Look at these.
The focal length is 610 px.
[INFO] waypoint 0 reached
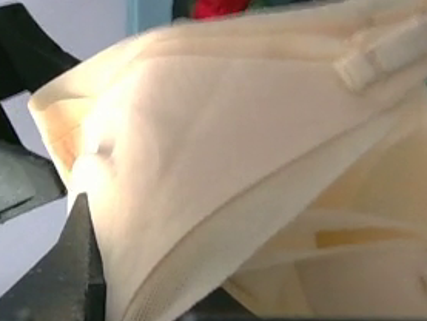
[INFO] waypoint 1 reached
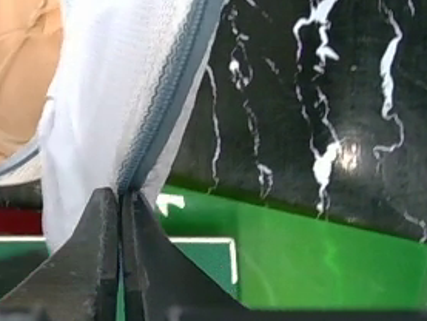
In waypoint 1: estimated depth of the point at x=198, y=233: 396 millimeters
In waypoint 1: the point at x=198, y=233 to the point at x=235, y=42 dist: 126 millimeters
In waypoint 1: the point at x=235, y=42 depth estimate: 394 millimeters
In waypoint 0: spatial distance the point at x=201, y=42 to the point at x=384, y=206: 64 millimeters
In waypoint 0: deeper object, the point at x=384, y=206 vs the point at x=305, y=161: The point at x=384, y=206
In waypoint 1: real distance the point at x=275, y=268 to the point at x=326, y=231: 40 millimeters
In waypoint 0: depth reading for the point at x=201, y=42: 123 millimeters
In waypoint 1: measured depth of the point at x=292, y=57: 390 millimeters
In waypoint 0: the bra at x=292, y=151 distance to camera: 108 millimeters
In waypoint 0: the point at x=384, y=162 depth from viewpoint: 159 millimeters
